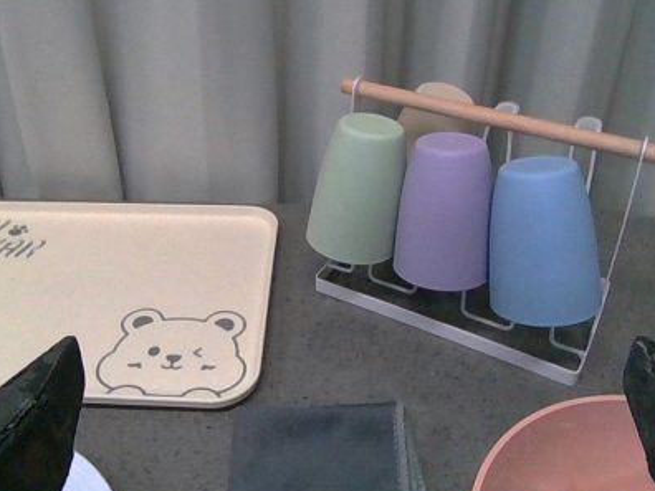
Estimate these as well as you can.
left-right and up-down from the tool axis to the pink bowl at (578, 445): 151 millimeters to the right and 223 millimeters down
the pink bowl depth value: 358 millimeters
